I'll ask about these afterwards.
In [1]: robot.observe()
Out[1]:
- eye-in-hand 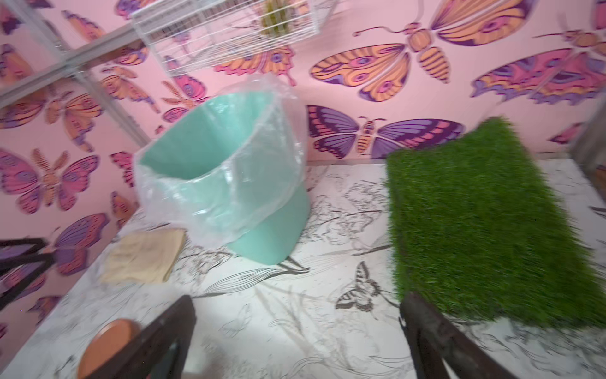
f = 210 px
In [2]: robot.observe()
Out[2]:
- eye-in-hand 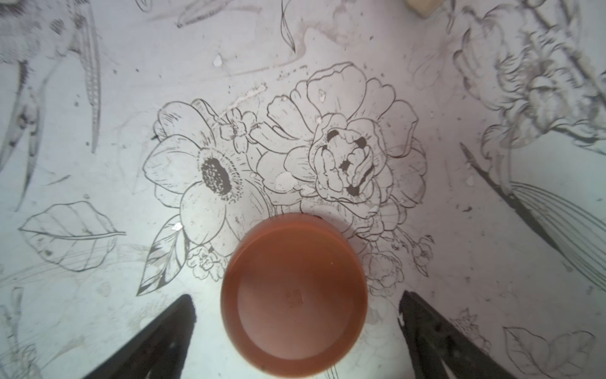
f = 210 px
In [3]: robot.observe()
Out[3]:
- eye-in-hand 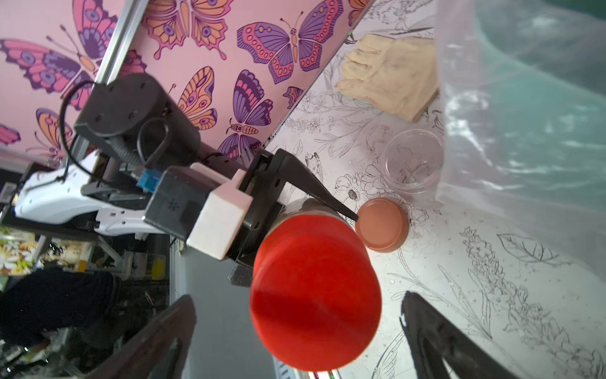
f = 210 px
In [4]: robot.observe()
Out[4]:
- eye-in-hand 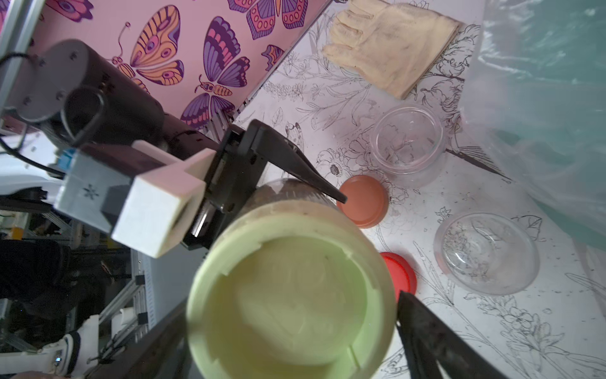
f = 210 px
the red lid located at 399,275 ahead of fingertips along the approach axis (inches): 6
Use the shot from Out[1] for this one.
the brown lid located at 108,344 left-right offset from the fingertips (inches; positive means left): 11
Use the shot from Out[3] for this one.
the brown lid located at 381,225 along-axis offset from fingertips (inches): 9
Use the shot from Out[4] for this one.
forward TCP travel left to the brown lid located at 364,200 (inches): 9
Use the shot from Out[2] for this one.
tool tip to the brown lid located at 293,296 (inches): 1
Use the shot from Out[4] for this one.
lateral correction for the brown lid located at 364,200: right
